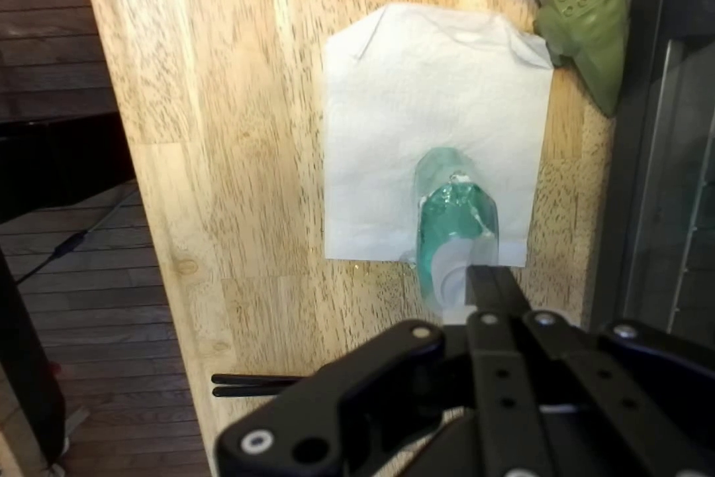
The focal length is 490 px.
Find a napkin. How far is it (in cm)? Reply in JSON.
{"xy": [437, 75], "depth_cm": 30.4}
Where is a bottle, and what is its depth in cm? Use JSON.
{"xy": [457, 211], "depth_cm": 22.4}
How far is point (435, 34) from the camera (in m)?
0.30
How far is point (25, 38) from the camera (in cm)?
108.1
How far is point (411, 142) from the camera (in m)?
0.32
